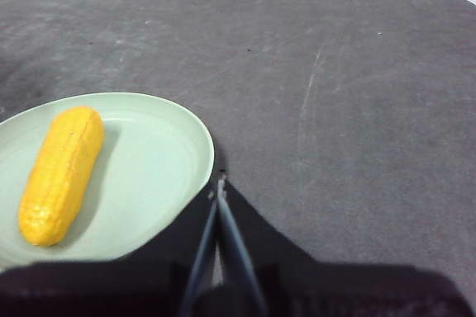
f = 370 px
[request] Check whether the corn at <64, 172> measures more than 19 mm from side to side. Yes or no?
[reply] Yes
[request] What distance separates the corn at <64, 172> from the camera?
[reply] About 26 cm
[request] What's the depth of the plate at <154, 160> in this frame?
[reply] About 32 cm
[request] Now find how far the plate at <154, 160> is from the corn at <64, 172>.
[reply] About 8 cm
